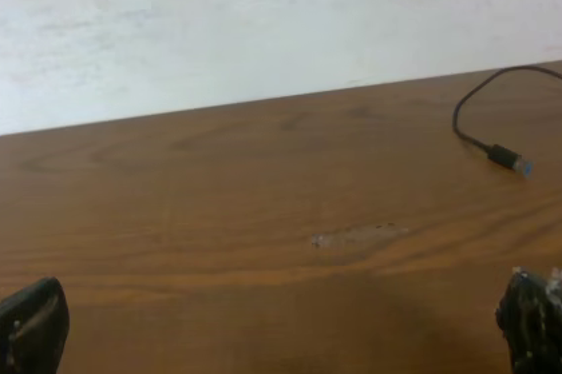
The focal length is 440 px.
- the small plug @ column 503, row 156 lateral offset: right: 8 inches
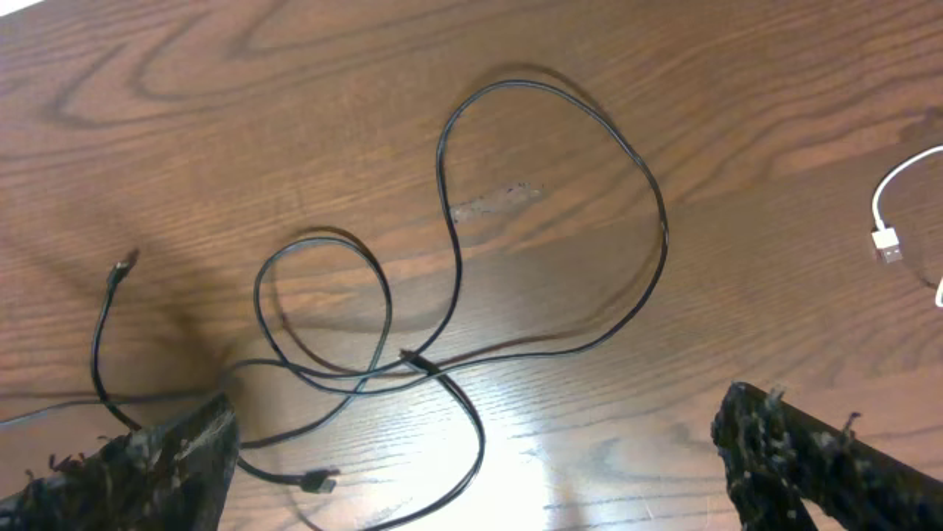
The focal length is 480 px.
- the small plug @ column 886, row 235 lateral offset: right: 13 inches
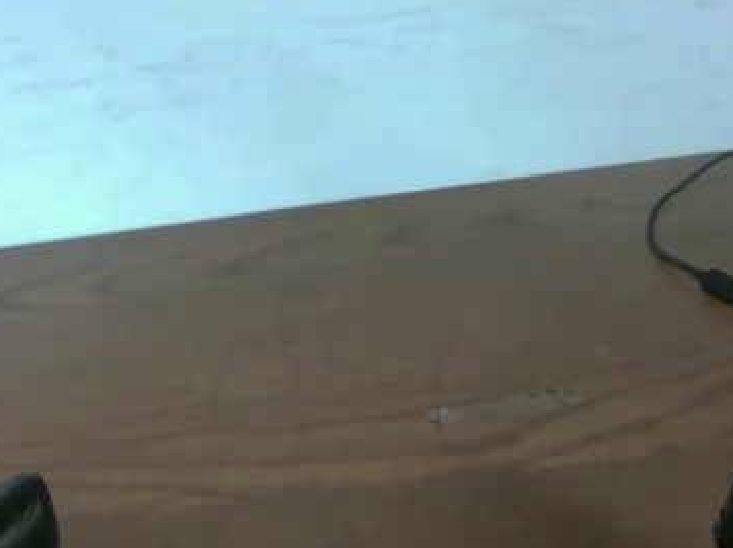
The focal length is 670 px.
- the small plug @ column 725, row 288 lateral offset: right: 8 inches
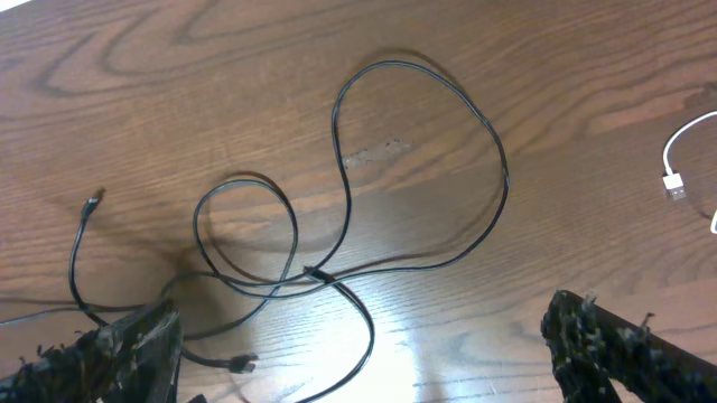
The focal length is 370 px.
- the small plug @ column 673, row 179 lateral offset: right: 13 inches
